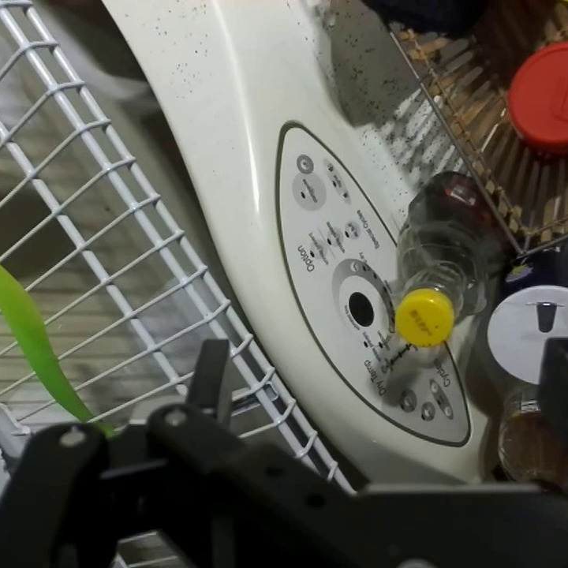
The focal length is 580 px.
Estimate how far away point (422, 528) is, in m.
0.08
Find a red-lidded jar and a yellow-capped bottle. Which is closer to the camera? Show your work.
Red-lidded jar: at (565, 95), depth: about 37.0 cm
Yellow-capped bottle: at (450, 239), depth: about 42.1 cm
Compare the depths: 37.0 < 42.1
Answer: red-lidded jar
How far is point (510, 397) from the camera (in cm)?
53.0
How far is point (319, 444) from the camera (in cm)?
36.8
